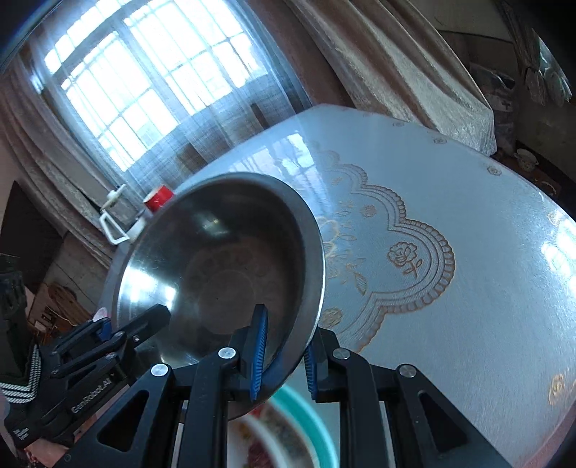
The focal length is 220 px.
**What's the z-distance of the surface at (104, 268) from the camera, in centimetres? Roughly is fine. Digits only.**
120

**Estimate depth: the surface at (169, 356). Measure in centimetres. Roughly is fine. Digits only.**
15

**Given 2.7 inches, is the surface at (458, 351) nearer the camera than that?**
No.

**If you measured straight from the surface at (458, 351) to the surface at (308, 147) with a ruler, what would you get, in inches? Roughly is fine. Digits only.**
19

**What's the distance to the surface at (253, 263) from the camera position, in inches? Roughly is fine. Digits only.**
7

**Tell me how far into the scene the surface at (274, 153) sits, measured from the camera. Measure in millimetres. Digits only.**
523

